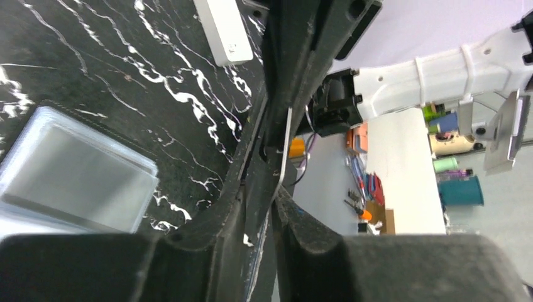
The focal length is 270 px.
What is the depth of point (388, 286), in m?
0.040
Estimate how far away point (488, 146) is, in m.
0.796
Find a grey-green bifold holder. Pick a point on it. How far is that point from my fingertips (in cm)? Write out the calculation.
Where the fingertips would meet: at (257, 186), depth ≈ 14.9 cm
Grey-green bifold holder: at (78, 182), depth ≈ 19.0 cm
Ahead = object depth − fingertip depth = 19.0 − 14.9 = 4.1 cm
Right of the fingertips ≈ -12.7 cm
Down from the fingertips ≈ 0.2 cm
Distance = √(ahead² + right² + down²) = √(4.1² + (-12.7)² + 0.2²) = 13.3 cm
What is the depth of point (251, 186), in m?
0.393
